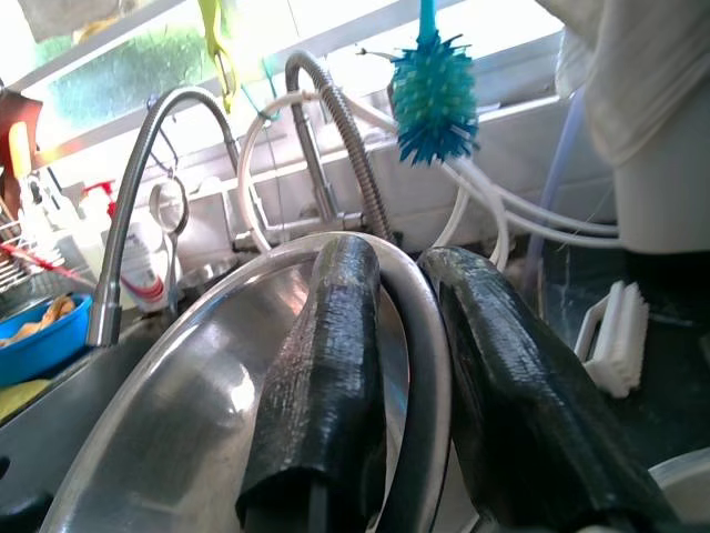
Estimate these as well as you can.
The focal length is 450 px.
Prompt: The spot at pixel (330, 214) or the spot at pixel (614, 358): which one is farther away from the camera? Reply in plain English.
Response: The spot at pixel (330, 214) is more distant.

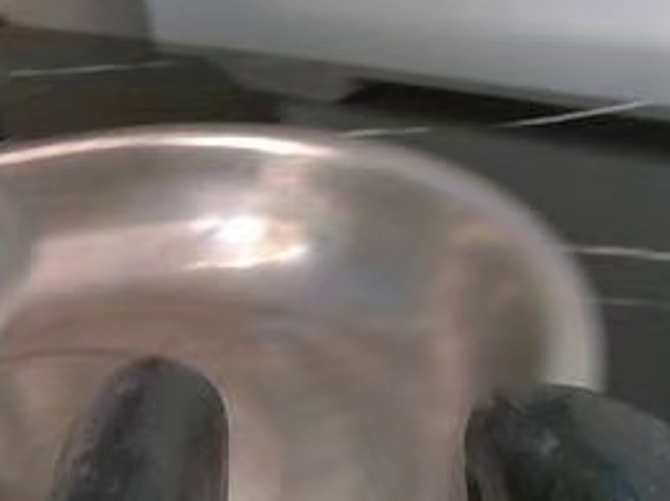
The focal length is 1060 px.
Prompt: The spot at pixel (196, 427) or the spot at pixel (115, 253): which one is farther away from the camera? Reply in plain English.
Response: The spot at pixel (115, 253) is more distant.

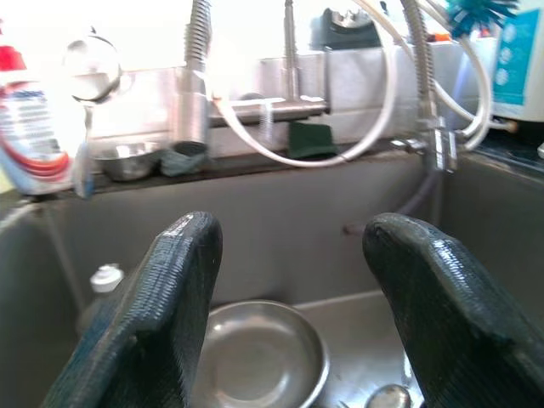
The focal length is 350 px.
Prompt: The spot at pixel (428, 86) or the spot at pixel (286, 317): which one is farther away from the camera? Reply in plain English.
Response: The spot at pixel (286, 317) is more distant.

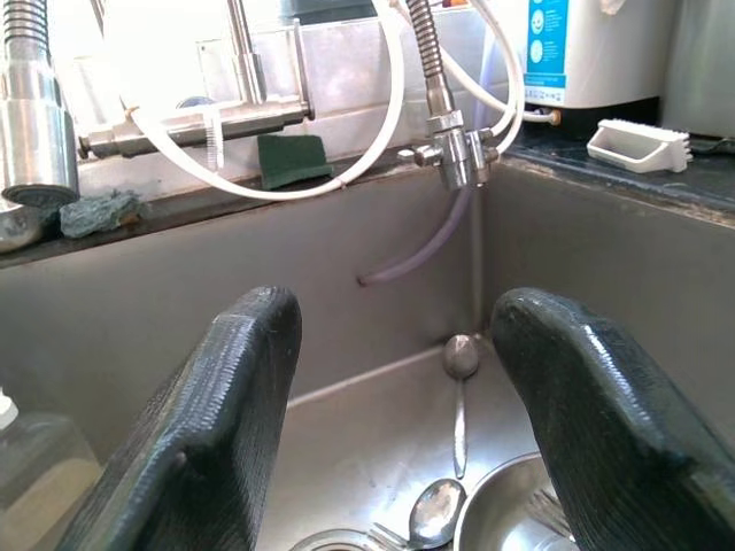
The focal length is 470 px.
Prompt: The spot at pixel (488, 247) or the spot at pixel (239, 379): which one is farther away from the camera? Reply in plain English.
Response: The spot at pixel (488, 247) is more distant.

